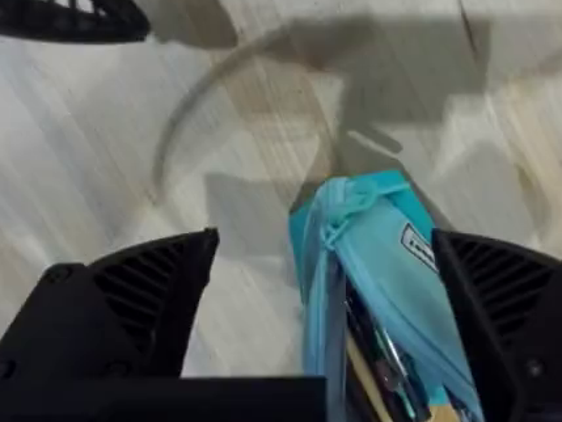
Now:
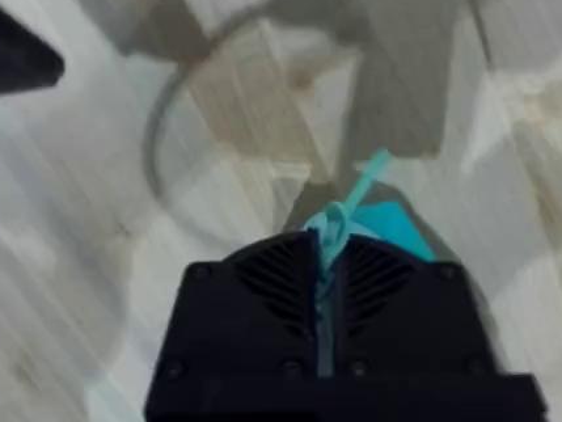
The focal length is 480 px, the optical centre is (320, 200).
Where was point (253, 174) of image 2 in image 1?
[271, 148]
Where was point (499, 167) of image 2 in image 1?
[484, 139]
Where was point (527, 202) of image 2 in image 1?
[508, 171]
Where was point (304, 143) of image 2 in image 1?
[317, 119]
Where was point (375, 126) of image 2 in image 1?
[378, 104]
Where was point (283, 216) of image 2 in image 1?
[297, 184]
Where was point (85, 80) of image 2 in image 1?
[126, 64]
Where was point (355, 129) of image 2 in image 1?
[361, 106]
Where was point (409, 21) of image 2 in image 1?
[407, 14]
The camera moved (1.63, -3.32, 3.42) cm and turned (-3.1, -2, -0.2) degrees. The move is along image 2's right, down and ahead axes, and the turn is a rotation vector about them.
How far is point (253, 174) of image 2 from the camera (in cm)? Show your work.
Match in image 1: (271, 148)
Lens distortion: small
Corrected for the turn = (271, 148) rotated by (3.1, 2, 0.2) degrees = (288, 122)
Disparity in y = 122 − 174 = -52 px
Pixels from centre = 122 − 200 = -78 px
Depth = (focal length × move down − pixels from centre × move ahead) / disparity = (480 × (-3.32) − (-78) × 3.42) / (-52) = (-1593.6 − (-266.76)) / (-52) = -1326.84 / (-52) = 25.5 cm
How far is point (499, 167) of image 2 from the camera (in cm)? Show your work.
Match in image 1: (484, 139)
Lens distortion: small
Corrected for the turn = (484, 139) rotated by (3.1, 2, 0.2) degrees = (505, 112)
Disparity in y = 112 − 167 = -55 px
Pixels from centre = 112 − 200 = -88 px
Depth = (focal length × move down − pixels from centre × move ahead) / disparity = (480 × (-3.32) − (-88) × 3.42) / (-55) = (-1593.6 − (-300.96)) / (-55) = -1292.64 / (-55) = 23.5 cm
